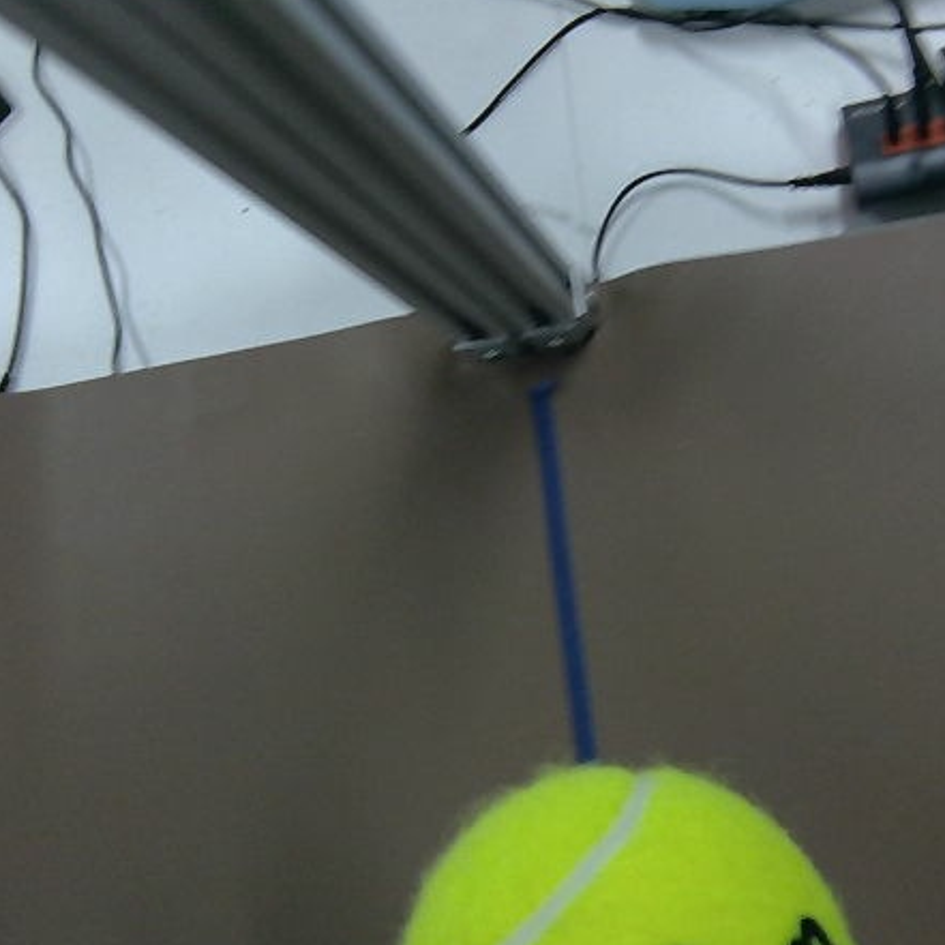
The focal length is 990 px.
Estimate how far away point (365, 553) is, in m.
0.49
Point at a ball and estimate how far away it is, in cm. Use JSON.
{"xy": [609, 881], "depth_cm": 13.0}
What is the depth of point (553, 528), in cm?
46.6
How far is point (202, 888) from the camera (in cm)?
49.4
